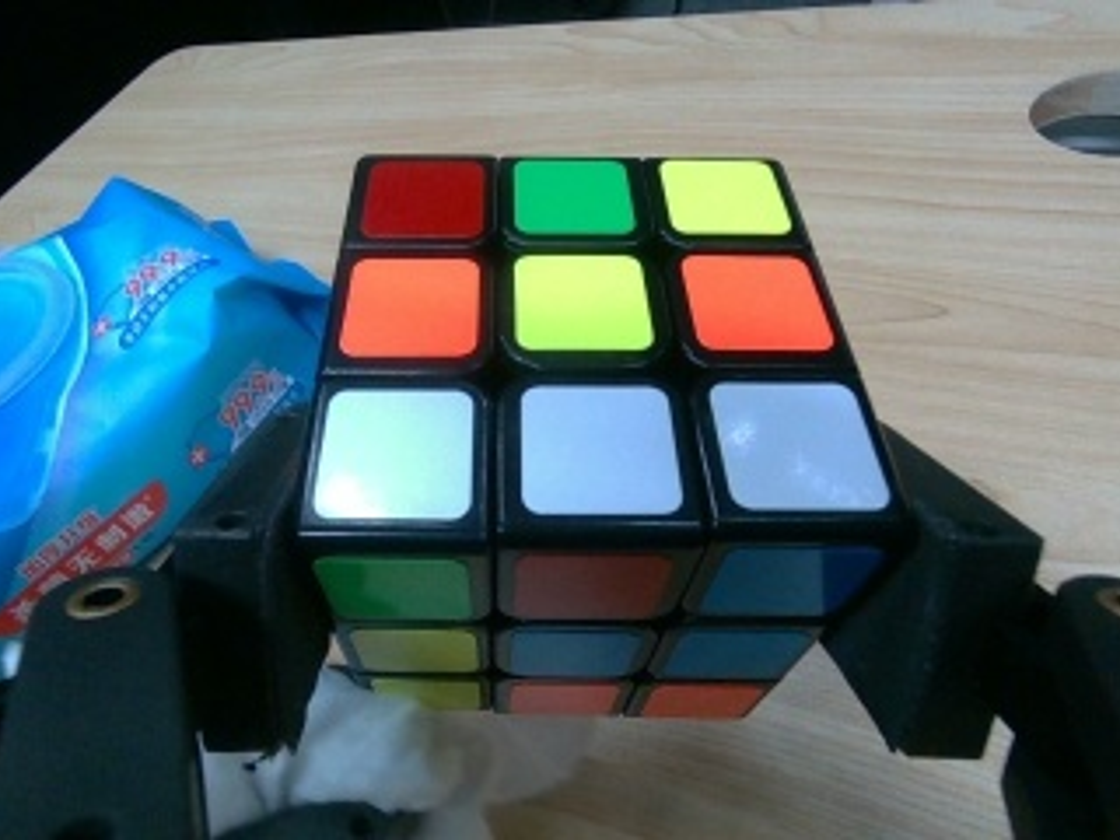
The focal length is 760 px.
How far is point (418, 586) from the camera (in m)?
0.077
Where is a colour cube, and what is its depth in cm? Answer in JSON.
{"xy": [607, 509], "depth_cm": 7.1}
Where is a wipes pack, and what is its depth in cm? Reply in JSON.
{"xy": [22, 418], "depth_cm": 21.4}
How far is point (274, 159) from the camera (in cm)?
39.9
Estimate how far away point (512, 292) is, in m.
0.084
